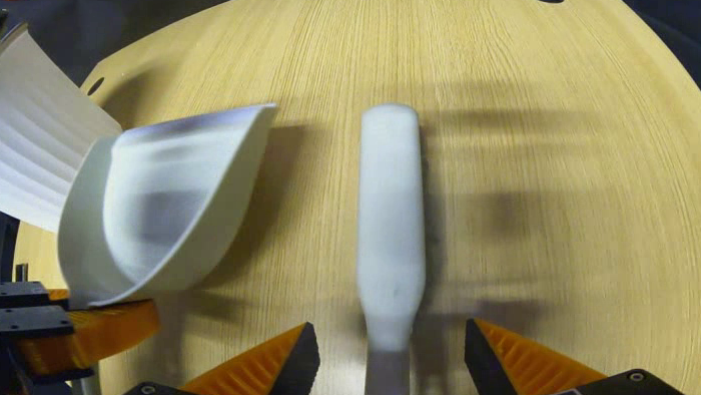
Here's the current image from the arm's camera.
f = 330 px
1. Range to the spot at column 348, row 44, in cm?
29.2
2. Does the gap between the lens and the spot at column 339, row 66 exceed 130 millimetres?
yes
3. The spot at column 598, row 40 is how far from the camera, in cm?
22.2
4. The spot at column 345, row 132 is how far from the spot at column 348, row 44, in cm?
12.5
